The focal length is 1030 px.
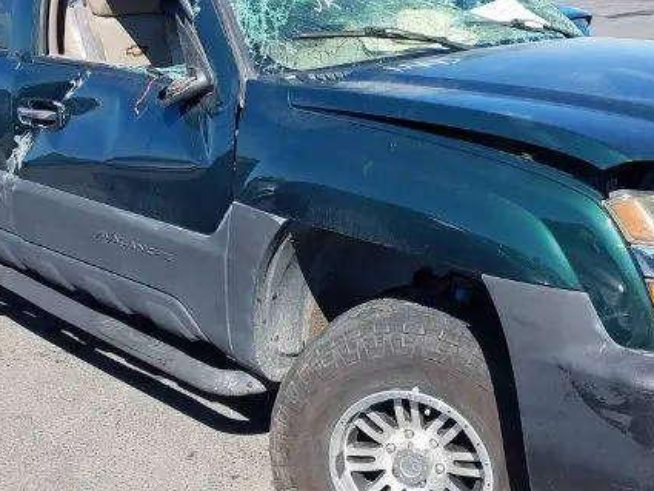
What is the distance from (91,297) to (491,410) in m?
1.92

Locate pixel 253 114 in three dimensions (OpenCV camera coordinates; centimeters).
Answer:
(-22, -38, 301)

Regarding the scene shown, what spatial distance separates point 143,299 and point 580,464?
5.37ft

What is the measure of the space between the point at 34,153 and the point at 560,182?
2119 millimetres

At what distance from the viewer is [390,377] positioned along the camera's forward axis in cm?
278

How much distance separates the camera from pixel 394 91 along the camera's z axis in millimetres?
2804

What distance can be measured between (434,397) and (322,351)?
0.37 meters

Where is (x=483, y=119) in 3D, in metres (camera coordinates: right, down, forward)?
(0.39, -0.31, 2.54)

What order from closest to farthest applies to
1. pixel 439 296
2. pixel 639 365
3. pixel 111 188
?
pixel 639 365 < pixel 439 296 < pixel 111 188

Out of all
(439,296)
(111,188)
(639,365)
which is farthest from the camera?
(111,188)

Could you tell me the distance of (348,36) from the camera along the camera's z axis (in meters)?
3.34

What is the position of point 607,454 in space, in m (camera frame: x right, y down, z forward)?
(0.65, 0.48, 2.39)

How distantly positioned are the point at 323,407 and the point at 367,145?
29.6 inches

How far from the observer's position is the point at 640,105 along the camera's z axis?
2.64 meters

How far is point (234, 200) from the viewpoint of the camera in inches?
120

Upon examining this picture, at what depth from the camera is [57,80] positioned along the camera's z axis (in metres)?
3.64

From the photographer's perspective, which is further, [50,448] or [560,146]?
[50,448]

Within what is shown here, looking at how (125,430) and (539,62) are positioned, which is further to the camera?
(125,430)

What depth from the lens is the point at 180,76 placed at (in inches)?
126

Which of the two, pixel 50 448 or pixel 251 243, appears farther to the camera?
pixel 50 448

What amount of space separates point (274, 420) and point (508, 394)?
0.74 meters

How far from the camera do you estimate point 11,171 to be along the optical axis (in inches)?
154

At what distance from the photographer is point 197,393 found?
4085 millimetres
